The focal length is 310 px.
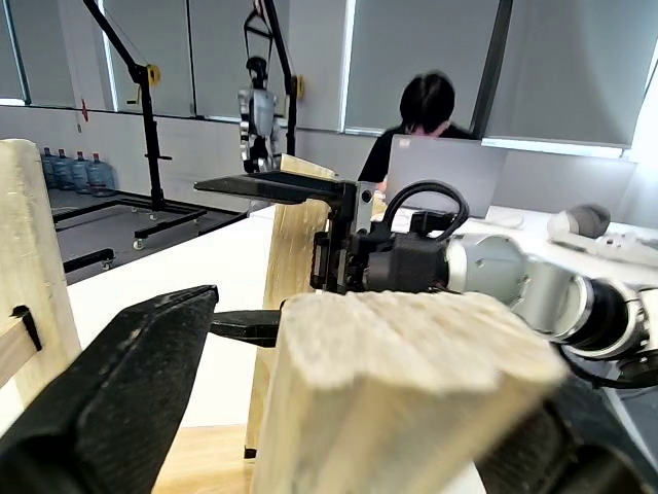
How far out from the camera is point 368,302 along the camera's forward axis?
86 mm

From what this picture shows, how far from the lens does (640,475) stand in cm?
4.4

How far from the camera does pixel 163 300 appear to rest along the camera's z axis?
0.246ft

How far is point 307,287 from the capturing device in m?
0.21

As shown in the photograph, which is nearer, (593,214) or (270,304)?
(270,304)

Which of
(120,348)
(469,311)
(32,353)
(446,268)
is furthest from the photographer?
(446,268)

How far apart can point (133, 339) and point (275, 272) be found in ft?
0.48

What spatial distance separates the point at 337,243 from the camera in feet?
0.64

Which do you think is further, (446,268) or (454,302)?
(446,268)

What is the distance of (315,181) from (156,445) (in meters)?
0.15

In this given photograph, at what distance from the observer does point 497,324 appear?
7.2 centimetres

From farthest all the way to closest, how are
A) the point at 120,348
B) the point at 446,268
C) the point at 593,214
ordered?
the point at 593,214 > the point at 446,268 > the point at 120,348

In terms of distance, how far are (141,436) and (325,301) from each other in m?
0.05

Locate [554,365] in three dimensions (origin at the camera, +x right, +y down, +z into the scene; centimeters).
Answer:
(4.5, 1.9, 6.2)

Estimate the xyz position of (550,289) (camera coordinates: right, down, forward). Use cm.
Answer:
(16.6, 1.6, 23.5)

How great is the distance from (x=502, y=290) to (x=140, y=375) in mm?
237

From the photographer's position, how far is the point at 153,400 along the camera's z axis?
6.4 centimetres

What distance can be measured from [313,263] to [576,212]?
36.82 inches

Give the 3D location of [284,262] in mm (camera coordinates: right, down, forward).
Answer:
(-29, -4, 198)

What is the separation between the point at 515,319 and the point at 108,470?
0.09 m

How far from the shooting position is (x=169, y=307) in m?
0.07

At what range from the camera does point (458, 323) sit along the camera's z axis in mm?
73

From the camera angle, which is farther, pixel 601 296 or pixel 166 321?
pixel 601 296
